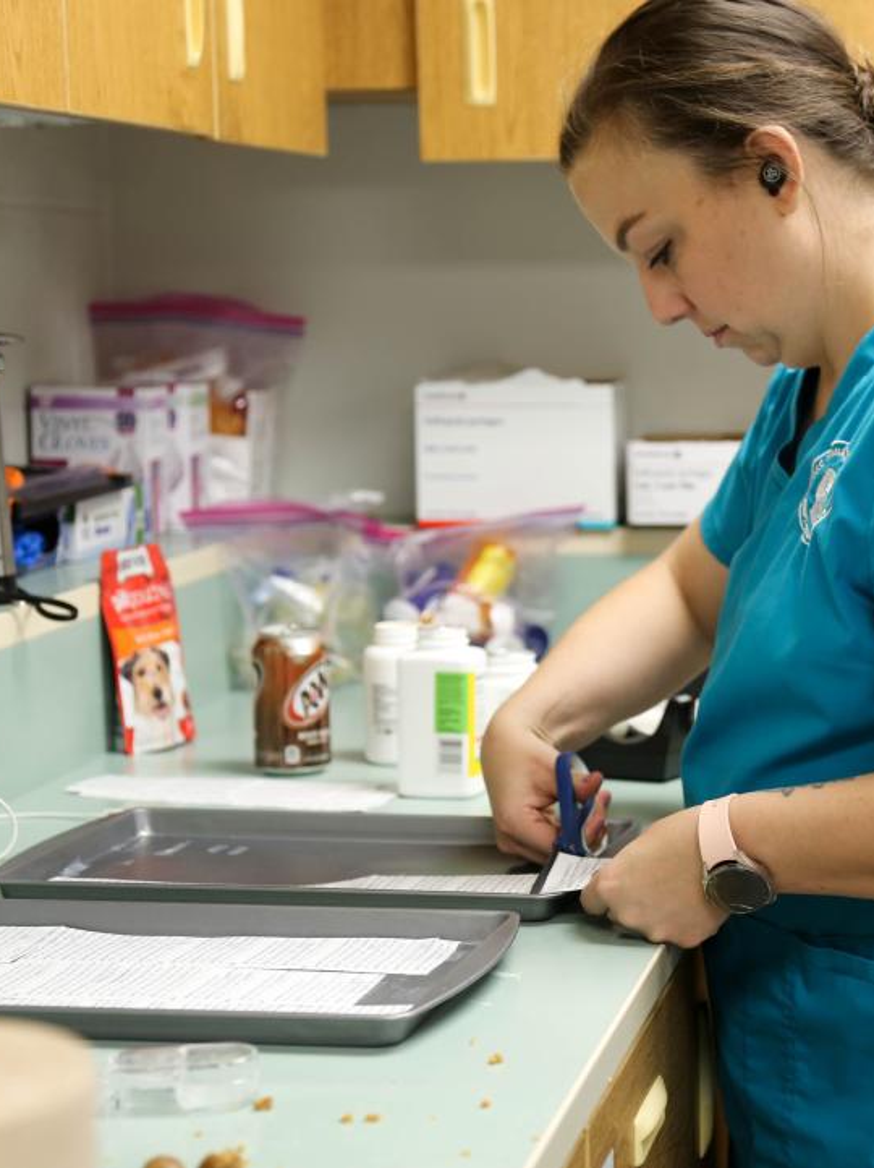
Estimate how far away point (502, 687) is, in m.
1.967
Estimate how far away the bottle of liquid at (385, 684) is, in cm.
206.4
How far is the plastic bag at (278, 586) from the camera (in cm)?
251.0
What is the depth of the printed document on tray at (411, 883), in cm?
159.1
